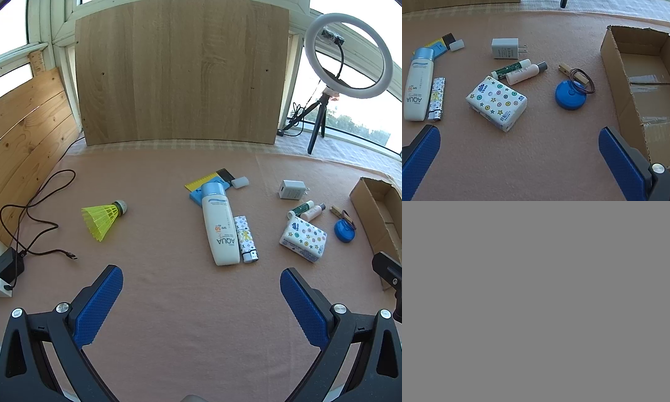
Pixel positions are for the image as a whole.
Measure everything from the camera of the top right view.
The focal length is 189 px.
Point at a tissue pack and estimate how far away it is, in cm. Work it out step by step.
Position in the image: (497, 102)
Edge pixels: (476, 86), (519, 117)
Size in the image = sqrt((519 - 476)^2 + (117 - 86)^2) = 53 px
True size ≈ 7.8 cm
Distance from the camera = focal length * true size / size in the image = 189 * 7.8 / 53 = 27.8 cm
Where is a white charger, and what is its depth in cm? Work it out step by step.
Position in the image: (506, 48)
Edge pixels: (509, 38), (509, 58)
Size in the image = 58 - 38 = 20 px
True size ≈ 3.8 cm
Distance from the camera = focal length * true size / size in the image = 189 * 3.8 / 20 = 35.9 cm
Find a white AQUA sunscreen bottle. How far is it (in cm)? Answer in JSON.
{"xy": [418, 85], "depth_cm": 28.5}
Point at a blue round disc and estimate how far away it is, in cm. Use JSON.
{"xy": [570, 95], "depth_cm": 28.2}
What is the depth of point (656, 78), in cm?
30.2
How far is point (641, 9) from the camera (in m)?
0.485
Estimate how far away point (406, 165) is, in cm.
6.5
